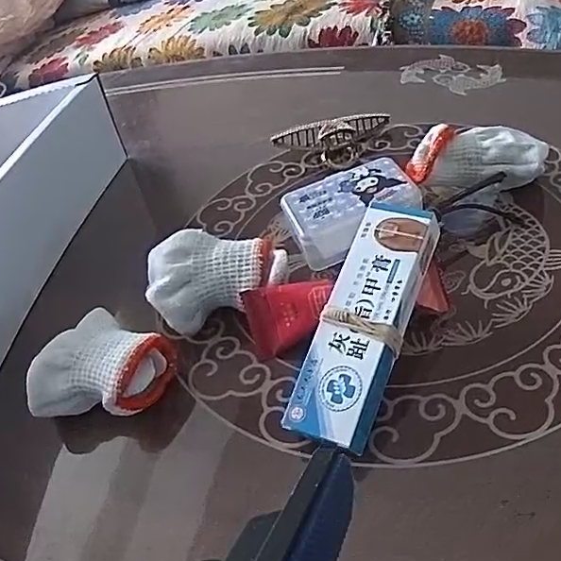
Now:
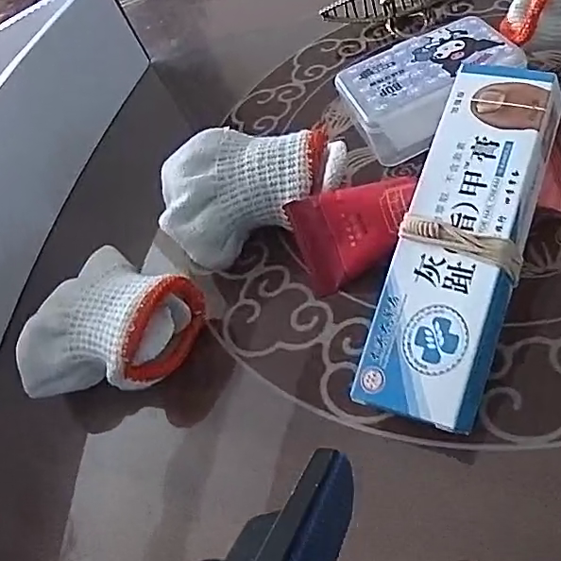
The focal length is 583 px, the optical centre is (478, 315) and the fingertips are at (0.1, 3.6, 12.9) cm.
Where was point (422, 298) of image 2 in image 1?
[332, 361]
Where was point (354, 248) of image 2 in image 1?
[288, 328]
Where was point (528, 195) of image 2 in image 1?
[408, 297]
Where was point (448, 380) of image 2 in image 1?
[346, 414]
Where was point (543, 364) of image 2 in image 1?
[414, 412]
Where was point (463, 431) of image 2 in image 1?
[356, 452]
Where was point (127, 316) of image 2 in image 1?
[123, 360]
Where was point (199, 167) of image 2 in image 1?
[179, 258]
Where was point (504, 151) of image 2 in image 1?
[394, 266]
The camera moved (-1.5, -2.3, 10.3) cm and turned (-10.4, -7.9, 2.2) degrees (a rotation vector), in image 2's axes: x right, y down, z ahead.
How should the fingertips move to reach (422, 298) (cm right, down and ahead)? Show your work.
In image 1: (332, 361)
Lens distortion: small
With the camera's turn undone = (332, 361) rotated by (10.4, 7.9, -2.2) degrees = (415, 259)
Parallax in y = 259 − 298 = -39 px
Pixels from centre = 259 − 315 = -56 px
Depth = (focal length × move down − pixels from centre × move ahead) / parallax = (583 × (-2.3) − (-56) × 10.3) / (-39) = (-1340.9 − (-576.8)) / (-39) = -764.1 / (-39) = 19.6 cm
Right of the camera = (x − centre x) × depth / focal length = (422 − 478) × 19.6 / 583 = -1.9 cm
Down from the camera = (y − centre y) × depth / focal length = (298 − 315) × 19.6 / 583 = -0.6 cm
From the fingertips = (right, down, depth) − fingertips = (-1.9, -0.6, 19.6) − (0.1, 3.6, 12.9) = (-2.0, -4.2, 6.7) cm
Between the fingers? no
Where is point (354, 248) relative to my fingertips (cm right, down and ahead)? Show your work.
In image 1: (288, 328)
Lens distortion: too large to triangulate
Depth ≈ 24.4 cm
Right of the camera = (x − centre x) × depth / focal length = (354 − 478) × 24.4 / 583 = -5.2 cm
Down from the camera = (y − centre y) × depth / focal length = (248 − 315) × 24.4 / 583 = -2.8 cm
From the fingertips = (right, down, depth) − fingertips = (-5.2, -2.8, 24.4) − (0.1, 3.6, 12.9) = (-5.3, -6.4, 11.5) cm
Between the fingers? no
